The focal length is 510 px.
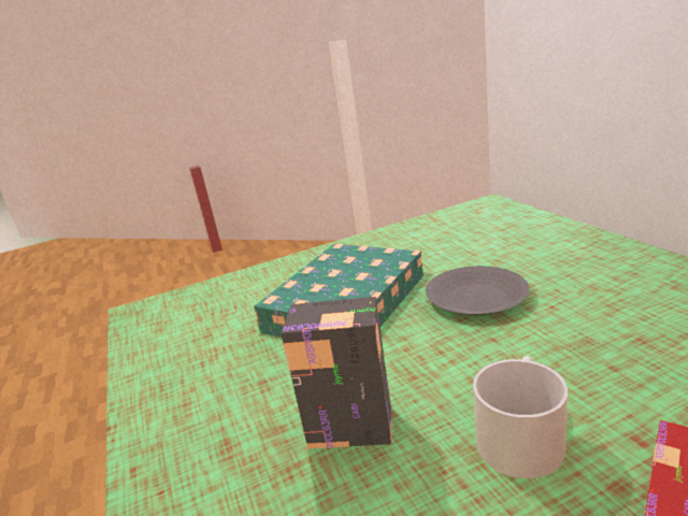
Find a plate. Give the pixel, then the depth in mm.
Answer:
[477,289], 861 mm

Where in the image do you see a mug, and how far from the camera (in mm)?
[520,434], 488 mm

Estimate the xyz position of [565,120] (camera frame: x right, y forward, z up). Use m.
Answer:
(0.445, 1.023, 0.275)

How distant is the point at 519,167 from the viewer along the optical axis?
1.188 m

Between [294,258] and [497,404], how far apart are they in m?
0.626

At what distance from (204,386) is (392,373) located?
0.270 meters

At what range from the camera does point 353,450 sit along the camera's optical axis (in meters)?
0.578

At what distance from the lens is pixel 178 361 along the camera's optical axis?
0.802m

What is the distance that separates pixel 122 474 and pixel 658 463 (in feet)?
1.814

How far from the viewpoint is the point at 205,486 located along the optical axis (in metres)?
0.562

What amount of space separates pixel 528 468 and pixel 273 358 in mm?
397

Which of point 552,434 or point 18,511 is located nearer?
point 552,434

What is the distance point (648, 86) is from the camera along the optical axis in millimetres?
844

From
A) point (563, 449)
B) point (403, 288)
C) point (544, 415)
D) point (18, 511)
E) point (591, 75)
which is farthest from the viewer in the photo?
point (18, 511)

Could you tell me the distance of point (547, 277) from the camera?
0.871 m

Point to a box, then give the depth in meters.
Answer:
[339,372], 0.542 meters

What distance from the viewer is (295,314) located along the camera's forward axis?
559mm

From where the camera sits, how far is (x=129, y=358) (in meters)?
0.833

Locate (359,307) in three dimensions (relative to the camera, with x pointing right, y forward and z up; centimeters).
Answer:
(1.7, 55.1, -5.4)

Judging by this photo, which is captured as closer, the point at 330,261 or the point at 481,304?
the point at 481,304
